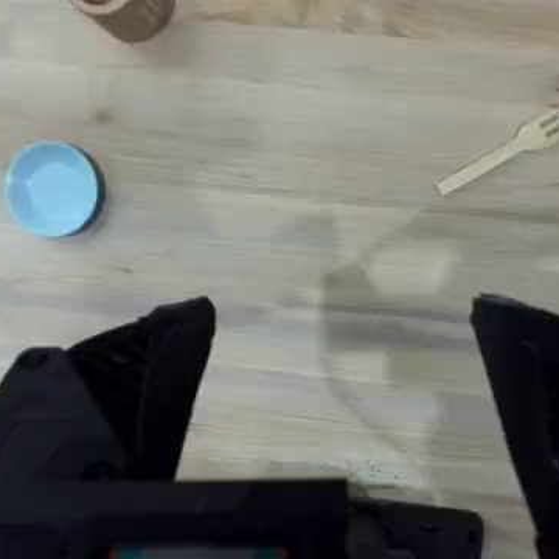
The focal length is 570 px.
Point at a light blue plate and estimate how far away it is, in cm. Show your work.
Position in the image: (50, 180)
Edge pixels: (5, 189), (100, 189)
Size in the image = 100 - 5 = 95 px
Physical size ≈ 8.1 cm
Distance = focal length * physical size / size in the image = 570 * 8.1 / 95 = 48.6 cm
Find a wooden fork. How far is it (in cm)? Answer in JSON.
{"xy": [541, 132], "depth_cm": 45.3}
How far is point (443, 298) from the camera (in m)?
0.468
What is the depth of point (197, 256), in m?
0.477
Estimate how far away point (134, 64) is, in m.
0.471
